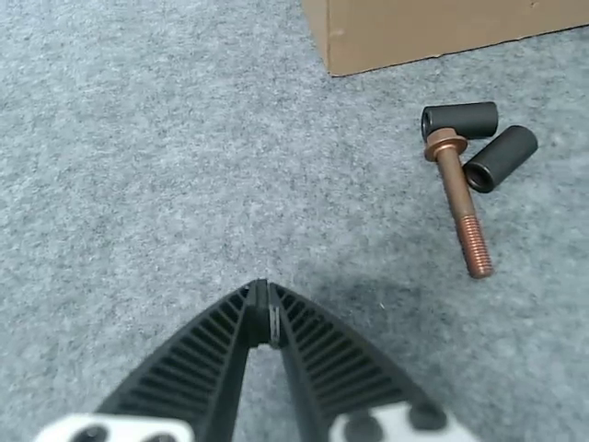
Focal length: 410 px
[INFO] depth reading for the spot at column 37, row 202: 0.22 m
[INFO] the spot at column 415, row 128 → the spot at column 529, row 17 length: 0.10 m
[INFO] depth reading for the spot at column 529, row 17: 0.24 m
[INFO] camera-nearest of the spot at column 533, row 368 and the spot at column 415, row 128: the spot at column 533, row 368
